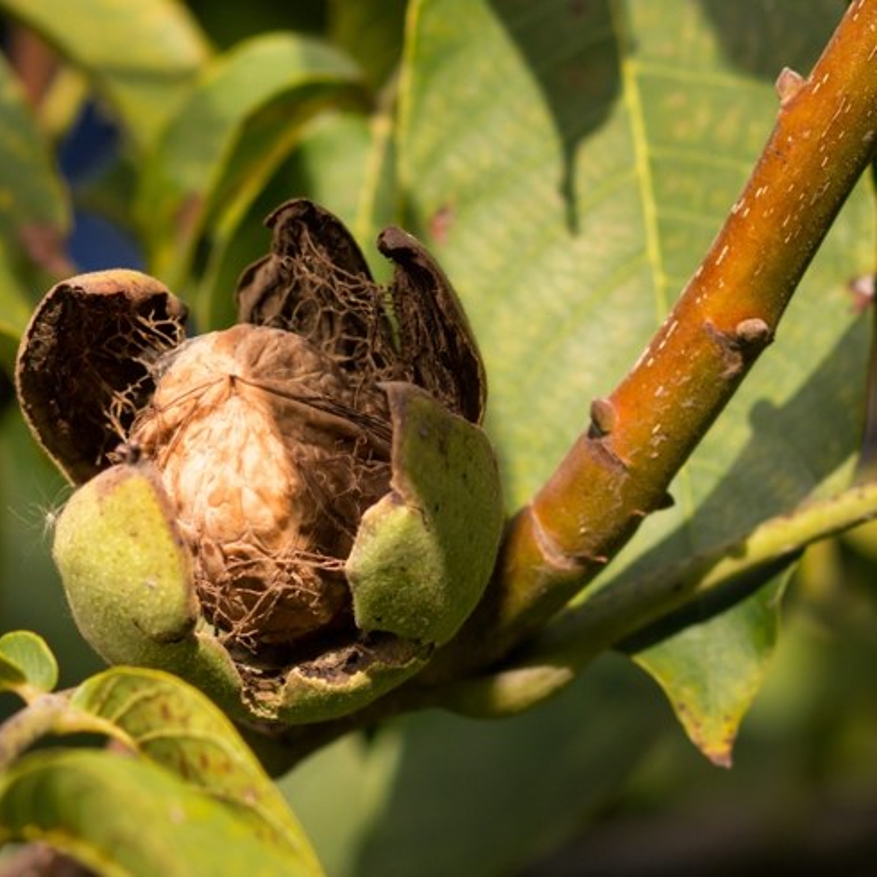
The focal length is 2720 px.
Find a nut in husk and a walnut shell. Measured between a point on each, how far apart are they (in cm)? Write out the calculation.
Nut in husk: at (269, 469), depth ≈ 29.7 cm
Walnut shell: at (265, 476), depth ≈ 29.7 cm
Gap in the image plane ≈ 0.1 cm
Depth gap = 29.7 − 29.7 = 0.0 cm
Straight-line distance = √(gap in the image plane² + depth gap²) = √(0.1² + 0.0²) = 0.1 cm
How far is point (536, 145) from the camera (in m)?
0.350
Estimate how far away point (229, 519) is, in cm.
29.5
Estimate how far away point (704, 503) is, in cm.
32.2
